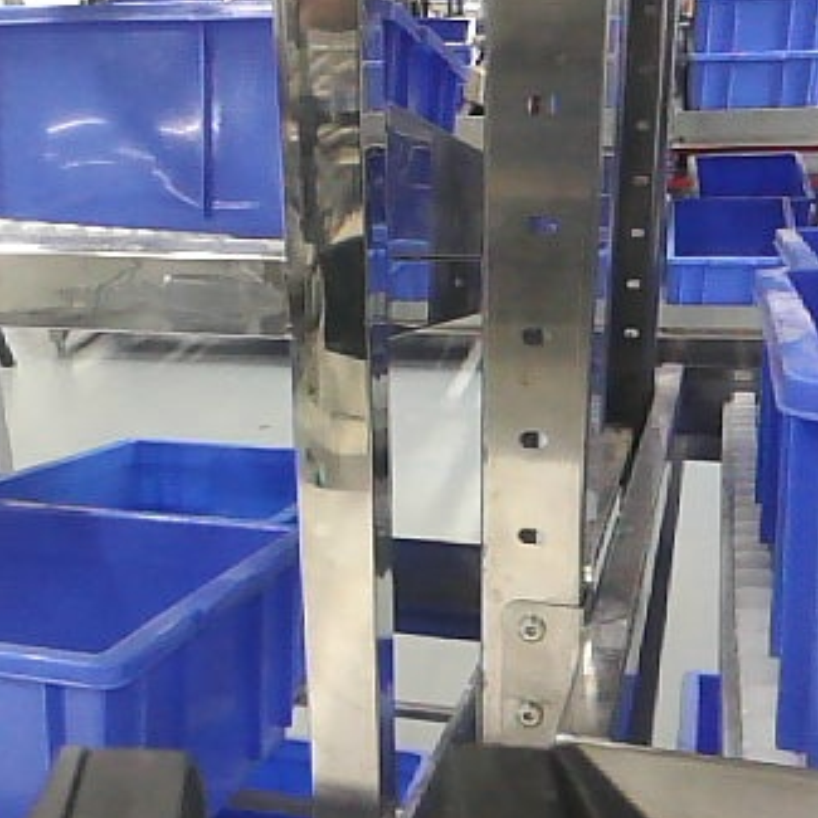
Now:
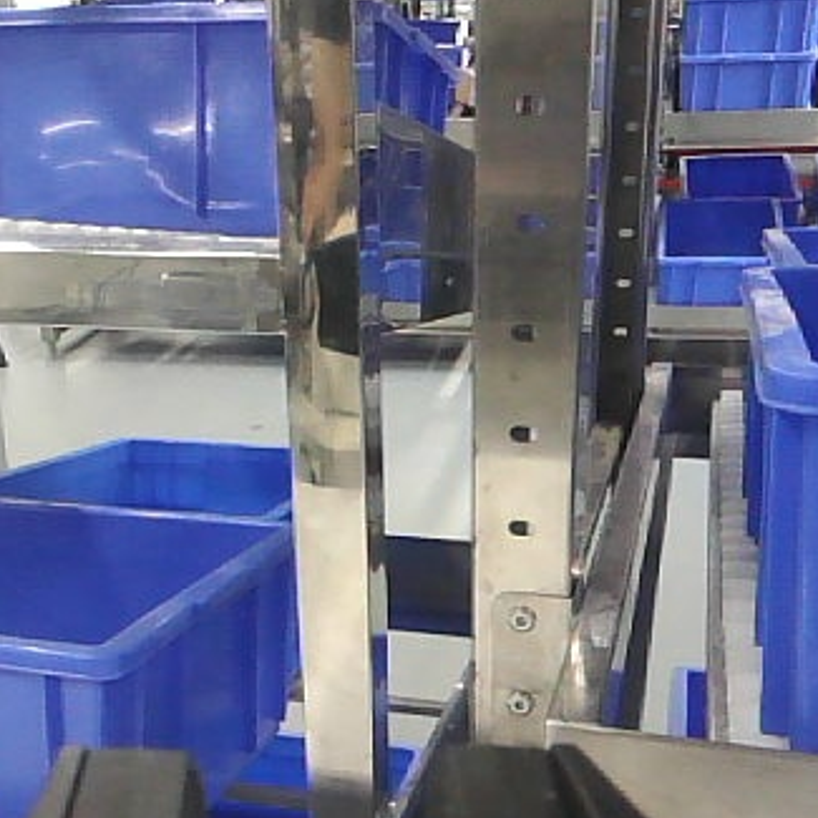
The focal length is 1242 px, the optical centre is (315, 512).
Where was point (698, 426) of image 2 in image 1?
[709, 428]
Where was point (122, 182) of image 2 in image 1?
[127, 182]
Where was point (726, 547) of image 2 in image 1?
[739, 553]
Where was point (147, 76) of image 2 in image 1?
[153, 75]
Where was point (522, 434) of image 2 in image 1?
[532, 439]
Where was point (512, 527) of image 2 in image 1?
[521, 534]
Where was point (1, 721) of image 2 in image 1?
[2, 729]
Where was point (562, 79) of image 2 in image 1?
[574, 77]
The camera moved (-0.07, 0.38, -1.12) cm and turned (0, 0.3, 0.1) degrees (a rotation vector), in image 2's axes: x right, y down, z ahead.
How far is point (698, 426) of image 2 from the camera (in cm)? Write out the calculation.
Match in image 1: (709, 428)
Lens distortion: small
Corrected for the turn = (709, 428) rotated by (0, -0.3, -0.1) degrees = (702, 427)
Shift in x = 702 - 698 = 4 px, too small to triangulate
Estimated depth ≈ 132.2 cm
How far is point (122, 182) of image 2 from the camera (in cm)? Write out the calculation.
Match in image 1: (127, 182)
Lens distortion: small
Corrected for the turn = (127, 182) rotated by (0, -0.3, -0.1) degrees = (120, 182)
Shift in x = 120 - 122 = -2 px, too small to triangulate
Estimated depth ≈ 99.2 cm
